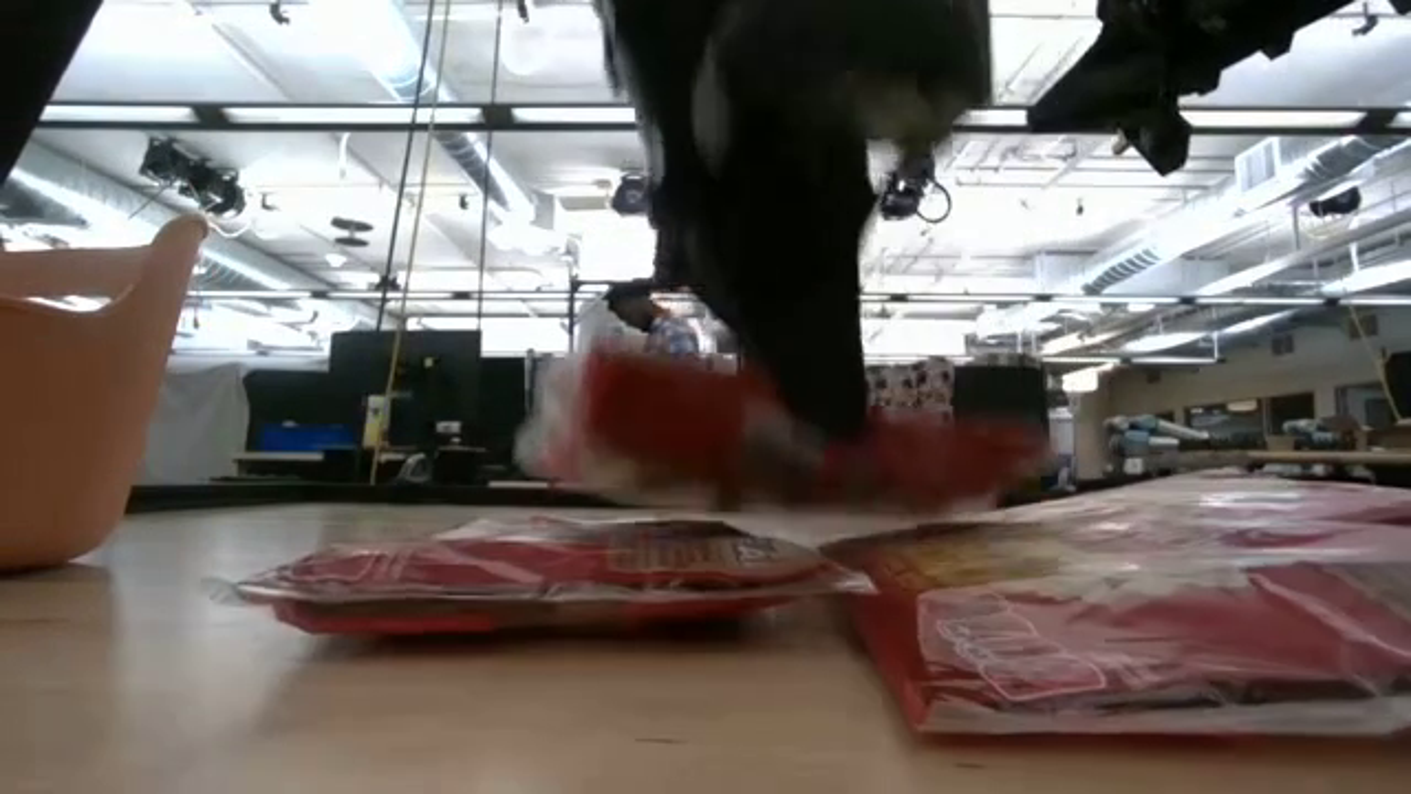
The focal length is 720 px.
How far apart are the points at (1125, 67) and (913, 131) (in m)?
0.273
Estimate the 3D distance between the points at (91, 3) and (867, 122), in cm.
38.6
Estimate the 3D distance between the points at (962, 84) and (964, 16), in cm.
8.4
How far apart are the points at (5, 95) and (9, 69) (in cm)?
1.4
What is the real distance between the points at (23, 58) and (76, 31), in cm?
2.6
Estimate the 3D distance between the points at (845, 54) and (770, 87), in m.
0.016
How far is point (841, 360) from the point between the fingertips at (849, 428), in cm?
2.4
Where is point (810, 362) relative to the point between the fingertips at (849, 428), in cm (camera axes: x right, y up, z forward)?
-1.4, 2.0, -1.3
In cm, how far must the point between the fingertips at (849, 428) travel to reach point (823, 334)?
3.3
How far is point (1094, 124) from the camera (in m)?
0.464
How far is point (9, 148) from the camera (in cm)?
36.4
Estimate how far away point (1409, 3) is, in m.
0.414
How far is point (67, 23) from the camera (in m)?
0.351
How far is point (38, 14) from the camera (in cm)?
34.1
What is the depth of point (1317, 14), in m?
0.420
